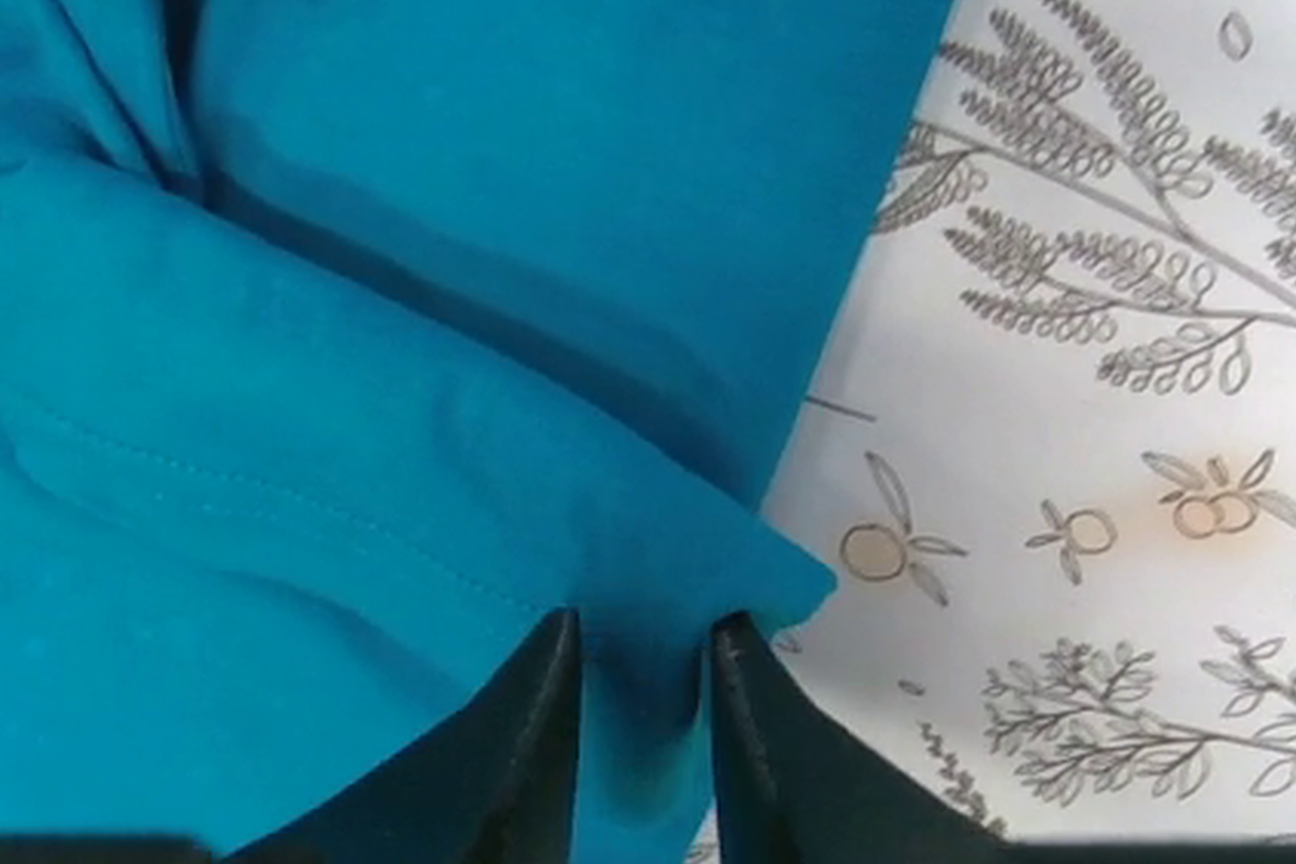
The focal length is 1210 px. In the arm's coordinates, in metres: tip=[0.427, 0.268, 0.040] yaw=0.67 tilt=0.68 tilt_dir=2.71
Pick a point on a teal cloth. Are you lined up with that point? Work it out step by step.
Teal cloth: pixel (274, 182)
Going straight down, the gripper lands at: (642, 634)
Offset right in the picture ≈ -0.057 m
Offset up in the picture ≈ 0.053 m
Picture right, in the arm's axes = (cos(yaw), sin(yaw)) = (cos(0.67), sin(0.67)) = (0.784, 0.621)
Picture up, in the arm's axes = (-sin(yaw), cos(yaw)) = (-0.621, 0.784)
Move = offset right × picture right + offset up × picture up = -0.057 × (0.784, 0.621) + 0.053 × (-0.621, 0.784) = (-0.078, 0.006) m
Target = tip + move = (0.427, 0.268) + (-0.078, 0.006) = (0.349, 0.274) m
Length of the move = √((-0.078)² + 0.006²) = 0.078 m
Lined up (within 0.02 m)? 0.078 ≥ 0.02, so no
